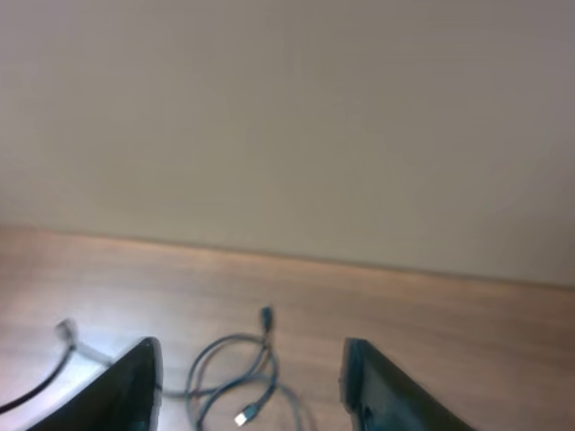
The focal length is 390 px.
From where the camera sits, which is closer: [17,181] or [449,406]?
[449,406]

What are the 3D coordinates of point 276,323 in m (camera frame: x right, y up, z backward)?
(-0.019, -0.173, -0.622)

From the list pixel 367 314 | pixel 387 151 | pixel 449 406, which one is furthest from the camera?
pixel 367 314

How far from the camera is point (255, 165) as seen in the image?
0.537 m

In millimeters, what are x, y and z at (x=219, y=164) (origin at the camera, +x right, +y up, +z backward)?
(-97, 73, -549)

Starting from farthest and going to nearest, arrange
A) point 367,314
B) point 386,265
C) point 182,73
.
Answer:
point 386,265, point 367,314, point 182,73

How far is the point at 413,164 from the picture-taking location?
491 mm

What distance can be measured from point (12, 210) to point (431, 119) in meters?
0.788

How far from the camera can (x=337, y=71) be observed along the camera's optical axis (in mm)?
411

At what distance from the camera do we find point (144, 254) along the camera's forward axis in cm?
72.4

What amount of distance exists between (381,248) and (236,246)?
0.252 m

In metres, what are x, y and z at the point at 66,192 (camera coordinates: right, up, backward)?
(-0.396, 0.042, -0.665)

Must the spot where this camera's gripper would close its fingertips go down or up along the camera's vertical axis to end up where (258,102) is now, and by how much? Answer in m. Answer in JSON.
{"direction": "up", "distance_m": 0.168}

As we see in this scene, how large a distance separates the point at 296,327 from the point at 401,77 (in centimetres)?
39.5

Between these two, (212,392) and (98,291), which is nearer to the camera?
(212,392)

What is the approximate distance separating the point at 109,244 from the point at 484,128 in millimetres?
661

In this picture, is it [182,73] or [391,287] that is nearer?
[182,73]

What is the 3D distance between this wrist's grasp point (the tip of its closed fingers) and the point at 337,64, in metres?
0.369

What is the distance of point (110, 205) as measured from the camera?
674 millimetres

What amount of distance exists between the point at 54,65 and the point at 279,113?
286mm

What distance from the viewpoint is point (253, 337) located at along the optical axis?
1.998ft

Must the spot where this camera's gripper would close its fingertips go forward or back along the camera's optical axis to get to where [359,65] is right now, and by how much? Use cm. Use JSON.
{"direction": "forward", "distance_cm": 30.8}

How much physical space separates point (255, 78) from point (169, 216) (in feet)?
1.087

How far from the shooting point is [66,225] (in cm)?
75.4

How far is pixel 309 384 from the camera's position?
1.836ft

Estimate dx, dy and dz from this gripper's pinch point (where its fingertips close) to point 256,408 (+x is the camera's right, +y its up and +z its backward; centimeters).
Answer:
(-3.5, -23.7, -44.7)

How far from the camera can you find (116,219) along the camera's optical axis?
0.706 meters
